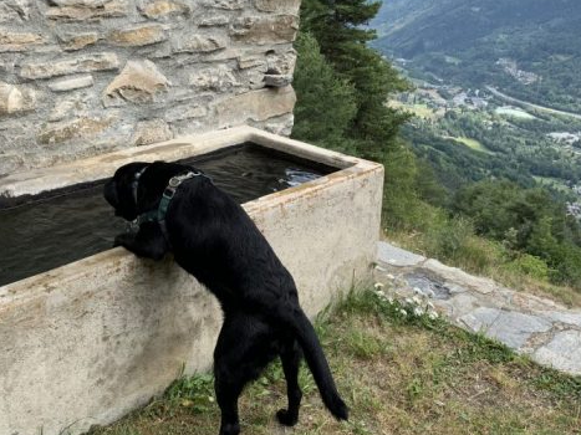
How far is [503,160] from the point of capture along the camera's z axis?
55762 mm

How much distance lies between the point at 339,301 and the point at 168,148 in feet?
4.79

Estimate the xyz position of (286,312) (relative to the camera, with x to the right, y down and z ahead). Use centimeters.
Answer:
(-1, 34, 208)

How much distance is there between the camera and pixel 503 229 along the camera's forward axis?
22423 mm

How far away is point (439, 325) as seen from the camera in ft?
11.8

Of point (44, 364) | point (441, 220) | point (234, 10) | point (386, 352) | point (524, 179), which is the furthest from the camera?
point (524, 179)

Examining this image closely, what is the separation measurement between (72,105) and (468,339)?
2749mm

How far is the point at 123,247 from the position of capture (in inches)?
90.8

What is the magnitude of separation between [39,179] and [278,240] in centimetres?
136

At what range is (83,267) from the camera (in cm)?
215

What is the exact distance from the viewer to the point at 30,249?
8.78ft

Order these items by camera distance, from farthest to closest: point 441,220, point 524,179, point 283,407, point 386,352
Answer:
point 524,179 > point 441,220 > point 386,352 > point 283,407

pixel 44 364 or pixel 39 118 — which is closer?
pixel 44 364

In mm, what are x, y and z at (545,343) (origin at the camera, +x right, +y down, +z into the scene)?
(1616, 795, 3590)

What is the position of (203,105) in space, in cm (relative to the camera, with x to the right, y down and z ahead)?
(-61, -80, 395)

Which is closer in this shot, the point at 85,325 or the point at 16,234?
the point at 85,325

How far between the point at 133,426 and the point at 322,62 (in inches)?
435

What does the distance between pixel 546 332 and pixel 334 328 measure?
1489 mm

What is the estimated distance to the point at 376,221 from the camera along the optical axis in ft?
12.0

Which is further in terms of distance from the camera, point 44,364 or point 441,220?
point 441,220

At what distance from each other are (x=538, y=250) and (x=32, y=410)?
19005 mm

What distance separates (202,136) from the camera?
3.95m

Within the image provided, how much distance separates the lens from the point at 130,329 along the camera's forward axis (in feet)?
7.67
